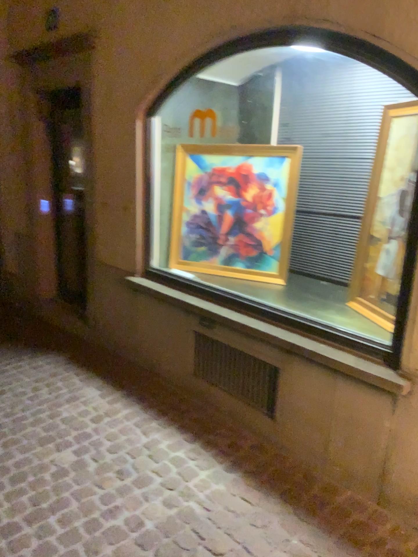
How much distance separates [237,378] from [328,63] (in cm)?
212

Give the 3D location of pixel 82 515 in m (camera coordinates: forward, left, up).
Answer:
(2.05, 0.55, -1.07)

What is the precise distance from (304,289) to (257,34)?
154 cm

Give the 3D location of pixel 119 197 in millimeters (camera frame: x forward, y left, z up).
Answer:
(3402, 644, 543)

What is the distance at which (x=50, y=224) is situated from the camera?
4512 mm

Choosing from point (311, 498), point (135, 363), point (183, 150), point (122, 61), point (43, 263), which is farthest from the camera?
point (43, 263)

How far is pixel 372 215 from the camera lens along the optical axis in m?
2.53

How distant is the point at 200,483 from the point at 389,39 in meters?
2.12

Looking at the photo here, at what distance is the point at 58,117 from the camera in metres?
4.31

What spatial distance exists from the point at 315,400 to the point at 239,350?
52cm

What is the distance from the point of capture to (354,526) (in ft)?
6.61

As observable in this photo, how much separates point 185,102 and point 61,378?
215 cm

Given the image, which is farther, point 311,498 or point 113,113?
point 113,113

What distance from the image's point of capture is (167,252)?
350 centimetres

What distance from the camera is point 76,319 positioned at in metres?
4.31

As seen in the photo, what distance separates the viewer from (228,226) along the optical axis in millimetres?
3322

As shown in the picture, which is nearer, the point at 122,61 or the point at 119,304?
the point at 122,61

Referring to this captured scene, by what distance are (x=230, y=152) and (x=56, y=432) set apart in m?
1.90

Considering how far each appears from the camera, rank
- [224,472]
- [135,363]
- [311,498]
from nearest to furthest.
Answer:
1. [311,498]
2. [224,472]
3. [135,363]

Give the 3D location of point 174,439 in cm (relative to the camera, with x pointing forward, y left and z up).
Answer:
(259, 19, -93)

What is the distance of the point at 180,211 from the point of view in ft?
11.2

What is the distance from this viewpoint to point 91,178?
11.8 ft

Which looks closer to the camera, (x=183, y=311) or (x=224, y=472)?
(x=224, y=472)
